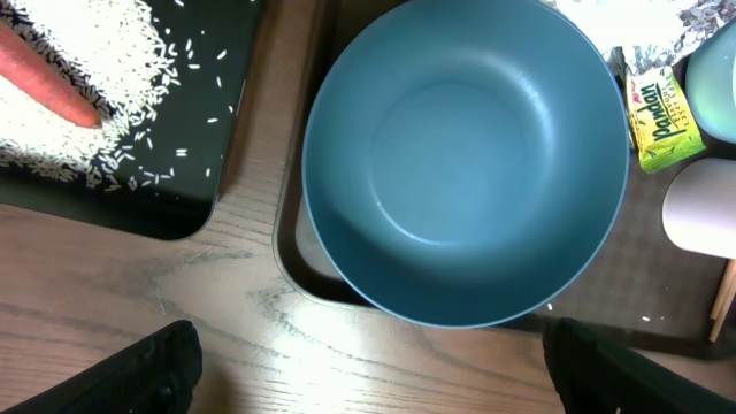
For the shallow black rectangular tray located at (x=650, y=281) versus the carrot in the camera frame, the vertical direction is down.
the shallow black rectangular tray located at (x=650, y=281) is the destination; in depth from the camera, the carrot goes farther
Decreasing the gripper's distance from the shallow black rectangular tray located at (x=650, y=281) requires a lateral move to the right.
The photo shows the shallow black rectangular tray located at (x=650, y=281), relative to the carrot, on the right.
